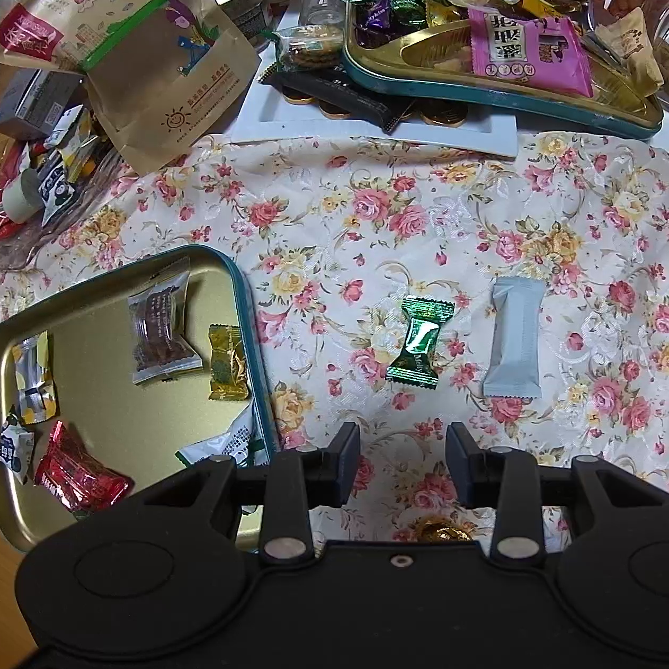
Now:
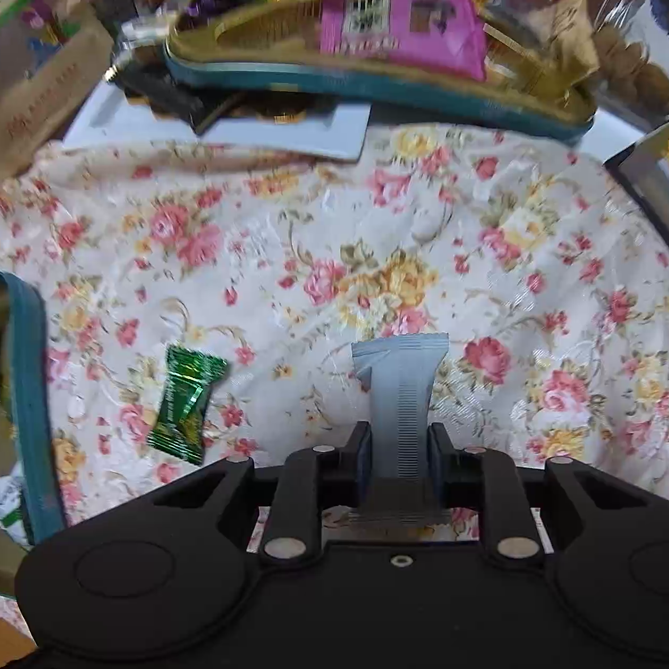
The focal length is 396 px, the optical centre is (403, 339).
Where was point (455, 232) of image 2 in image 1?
[588, 209]
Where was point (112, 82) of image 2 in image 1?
[265, 83]
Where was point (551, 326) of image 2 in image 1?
[654, 273]
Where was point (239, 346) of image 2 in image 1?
[457, 294]
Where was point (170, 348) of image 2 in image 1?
[403, 299]
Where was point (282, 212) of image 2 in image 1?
[469, 195]
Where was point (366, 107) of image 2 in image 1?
[513, 117]
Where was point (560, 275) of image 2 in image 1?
[656, 238]
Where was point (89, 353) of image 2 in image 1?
[310, 312]
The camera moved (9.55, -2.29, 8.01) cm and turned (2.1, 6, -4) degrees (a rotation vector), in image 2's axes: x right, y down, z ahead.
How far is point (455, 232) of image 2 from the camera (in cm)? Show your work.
Match in image 1: (588, 209)
Lens distortion: too large to triangulate
Depth ≈ 22.3 cm
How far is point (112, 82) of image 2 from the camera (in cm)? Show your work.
Match in image 1: (265, 83)
Lens distortion: too large to triangulate
Depth ≈ 19.7 cm
